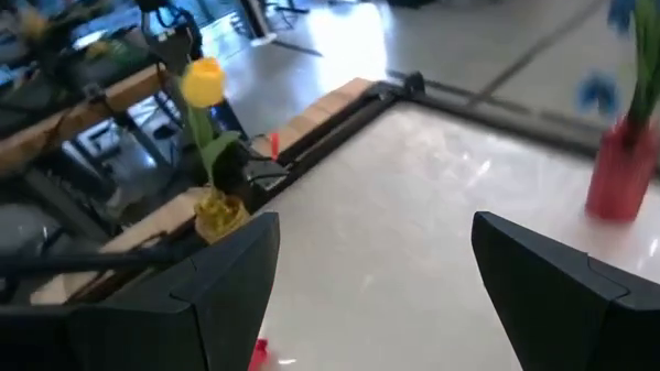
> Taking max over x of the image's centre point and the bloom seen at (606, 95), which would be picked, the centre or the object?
The object.
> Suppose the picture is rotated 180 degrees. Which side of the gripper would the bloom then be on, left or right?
Left.
